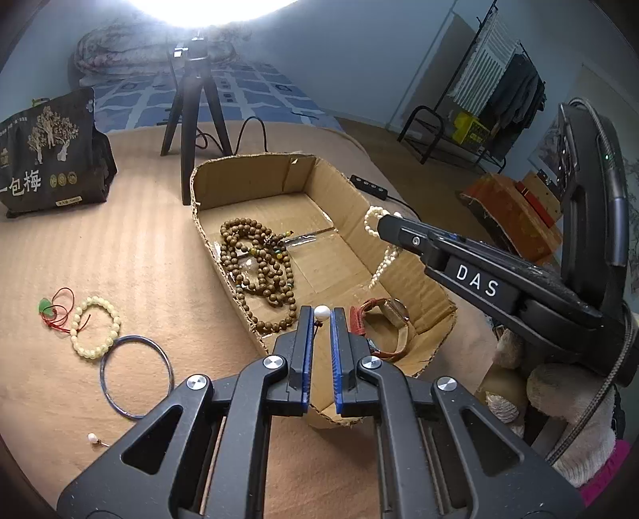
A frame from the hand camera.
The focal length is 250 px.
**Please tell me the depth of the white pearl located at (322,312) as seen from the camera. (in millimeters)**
~143 mm

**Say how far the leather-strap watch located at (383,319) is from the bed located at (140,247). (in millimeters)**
~263 mm

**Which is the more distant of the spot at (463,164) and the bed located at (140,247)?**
The spot at (463,164)

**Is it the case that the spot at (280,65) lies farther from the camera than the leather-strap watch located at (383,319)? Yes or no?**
Yes

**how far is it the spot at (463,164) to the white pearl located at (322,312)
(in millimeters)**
~2597 mm

